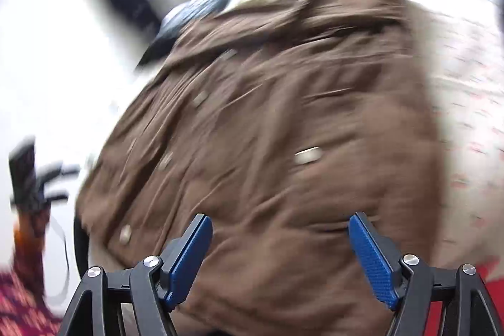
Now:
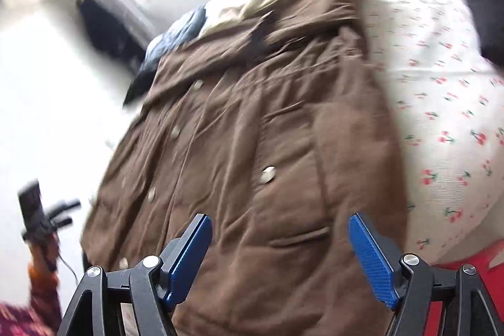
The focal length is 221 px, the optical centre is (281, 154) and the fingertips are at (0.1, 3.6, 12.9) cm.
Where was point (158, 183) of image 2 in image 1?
[175, 150]
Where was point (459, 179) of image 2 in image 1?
[486, 189]
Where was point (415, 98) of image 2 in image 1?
[450, 107]
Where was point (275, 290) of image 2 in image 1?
[314, 277]
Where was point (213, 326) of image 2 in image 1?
[236, 313]
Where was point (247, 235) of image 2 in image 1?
[285, 215]
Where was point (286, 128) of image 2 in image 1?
[330, 112]
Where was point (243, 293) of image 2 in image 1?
[278, 278]
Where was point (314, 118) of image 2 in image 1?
[361, 107]
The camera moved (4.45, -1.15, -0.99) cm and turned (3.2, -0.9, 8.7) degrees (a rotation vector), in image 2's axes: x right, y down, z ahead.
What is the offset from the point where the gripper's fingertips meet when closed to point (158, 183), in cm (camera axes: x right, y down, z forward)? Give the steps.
Same point in image 1: (175, 150)
Lens distortion: too large to triangulate
Estimated depth ≈ 30.5 cm
Right of the camera ≈ -19.2 cm
Down from the camera ≈ 4.5 cm
From the fingertips = (right, down, depth) - fingertips = (-19.2, 4.5, 30.5) - (0.1, 3.6, 12.9) = (-19.3, 0.9, 17.6) cm
If I closed now, would that point be between the fingertips? no
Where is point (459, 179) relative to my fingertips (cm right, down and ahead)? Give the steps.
Same point in image 1: (486, 189)
Lens distortion: too large to triangulate
Estimated depth ≈ 14.5 cm
Right of the camera ≈ 15.4 cm
Down from the camera ≈ 2.2 cm
From the fingertips = (right, down, depth) - fingertips = (15.4, 2.2, 14.5) - (0.1, 3.6, 12.9) = (15.3, -1.4, 1.6) cm
If I closed now, would that point be between the fingertips? no
